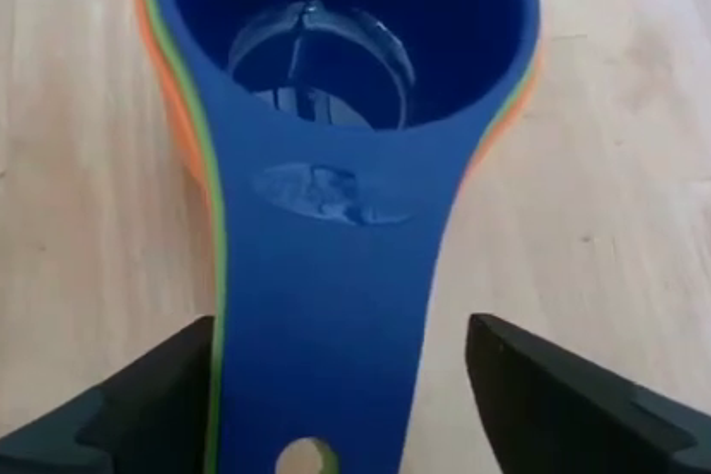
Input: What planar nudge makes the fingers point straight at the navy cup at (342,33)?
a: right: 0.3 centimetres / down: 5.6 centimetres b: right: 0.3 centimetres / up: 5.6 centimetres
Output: b
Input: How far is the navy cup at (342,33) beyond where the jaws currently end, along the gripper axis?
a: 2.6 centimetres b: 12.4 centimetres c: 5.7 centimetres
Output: c
